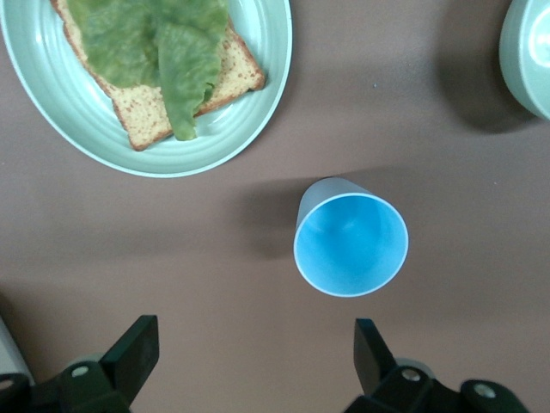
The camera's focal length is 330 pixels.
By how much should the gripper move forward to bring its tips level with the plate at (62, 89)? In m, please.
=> 0.10 meters
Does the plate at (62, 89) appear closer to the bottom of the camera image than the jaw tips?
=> no
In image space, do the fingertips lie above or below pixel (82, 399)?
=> above
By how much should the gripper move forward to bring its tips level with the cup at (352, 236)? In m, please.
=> 0.14 meters
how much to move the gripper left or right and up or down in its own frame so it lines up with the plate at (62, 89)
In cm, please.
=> left 15 centimeters, then up 14 centimeters
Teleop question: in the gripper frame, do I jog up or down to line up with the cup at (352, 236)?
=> up
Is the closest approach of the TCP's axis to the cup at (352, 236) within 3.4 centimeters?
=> no
